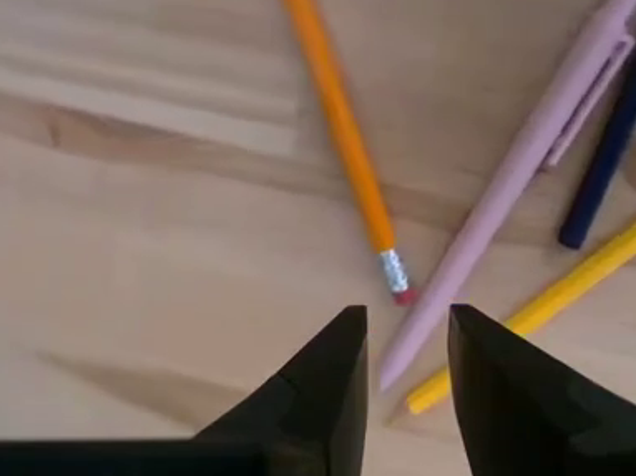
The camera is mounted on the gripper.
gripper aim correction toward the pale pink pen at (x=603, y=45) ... 0.051 metres to the right and 0.053 metres up
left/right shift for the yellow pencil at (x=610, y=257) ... 0.061 metres to the right
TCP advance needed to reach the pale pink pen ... 0.050 metres
